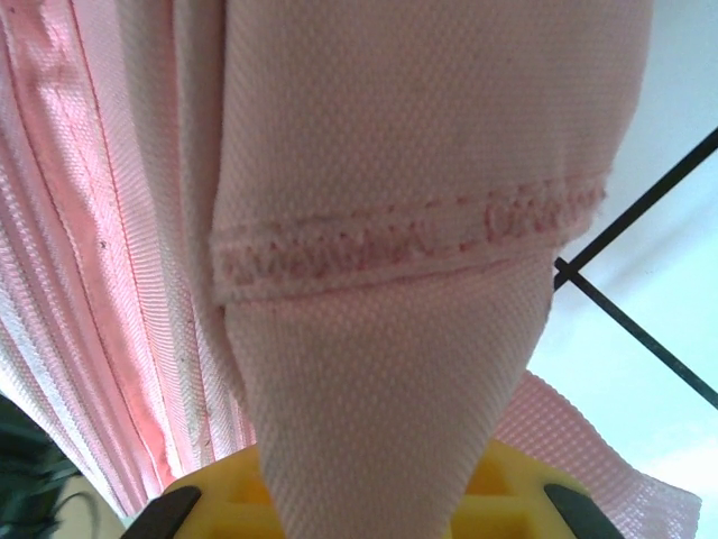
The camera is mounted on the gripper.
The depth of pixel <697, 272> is 0.123 metres.
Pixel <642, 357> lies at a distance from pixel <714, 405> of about 0.022 metres.
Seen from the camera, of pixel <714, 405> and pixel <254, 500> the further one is pixel <714, 405>.
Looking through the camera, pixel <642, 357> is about 0.140 metres away.
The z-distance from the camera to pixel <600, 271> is 0.138 metres.
